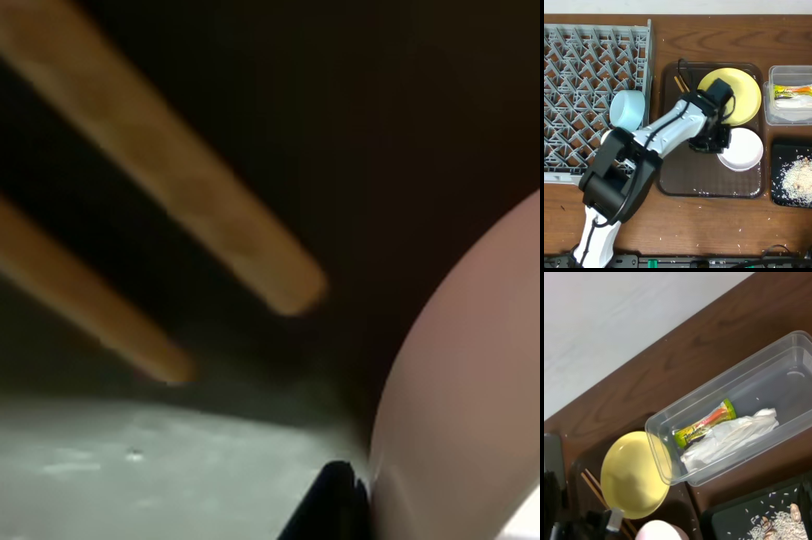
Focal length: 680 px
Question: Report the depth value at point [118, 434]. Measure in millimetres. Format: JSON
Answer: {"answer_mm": 94}

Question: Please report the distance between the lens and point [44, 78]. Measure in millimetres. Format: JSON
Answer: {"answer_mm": 64}

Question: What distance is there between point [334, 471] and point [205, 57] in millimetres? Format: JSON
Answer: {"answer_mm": 53}

